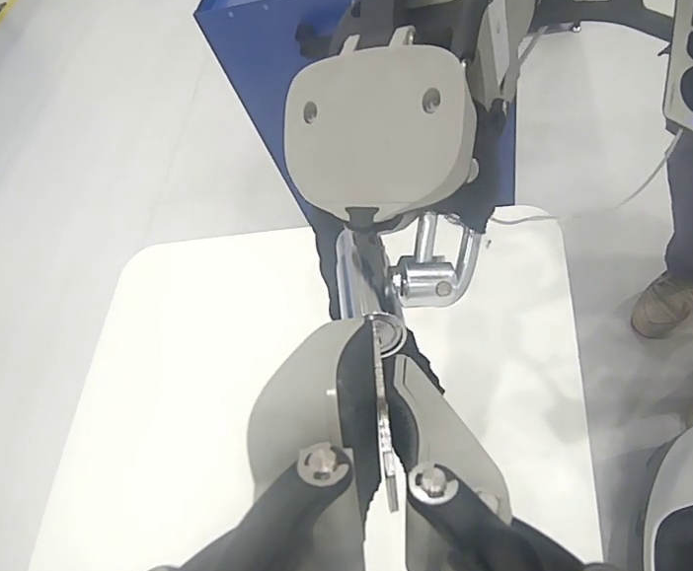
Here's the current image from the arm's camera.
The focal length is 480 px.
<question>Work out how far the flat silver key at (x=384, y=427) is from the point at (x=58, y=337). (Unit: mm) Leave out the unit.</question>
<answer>1774</answer>
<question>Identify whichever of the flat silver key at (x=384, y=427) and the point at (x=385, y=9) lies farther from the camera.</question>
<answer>point at (x=385, y=9)</answer>
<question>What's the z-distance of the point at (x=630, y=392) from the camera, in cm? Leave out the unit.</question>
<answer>99.7</answer>
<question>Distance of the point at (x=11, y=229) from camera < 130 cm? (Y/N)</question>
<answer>N</answer>
